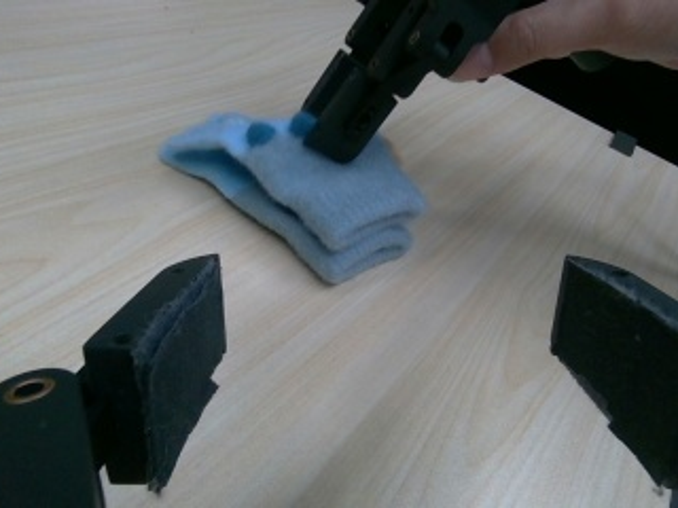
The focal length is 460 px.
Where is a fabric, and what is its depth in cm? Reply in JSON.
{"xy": [342, 208], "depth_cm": 19.9}
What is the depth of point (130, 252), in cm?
19.0
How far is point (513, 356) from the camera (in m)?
0.204
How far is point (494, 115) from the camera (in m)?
0.397
